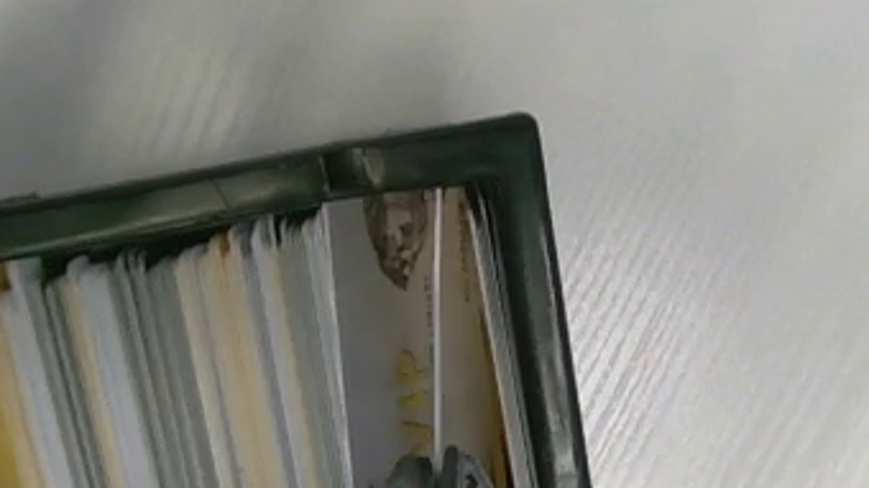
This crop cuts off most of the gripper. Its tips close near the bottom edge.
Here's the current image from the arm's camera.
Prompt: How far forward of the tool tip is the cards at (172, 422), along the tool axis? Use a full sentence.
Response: The gripper's remaining advance to be level with the cards at (172, 422) is 4.6 centimetres.

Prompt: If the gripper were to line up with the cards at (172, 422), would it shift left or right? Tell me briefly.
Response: The cards at (172, 422) is positioned to the gripper's left.

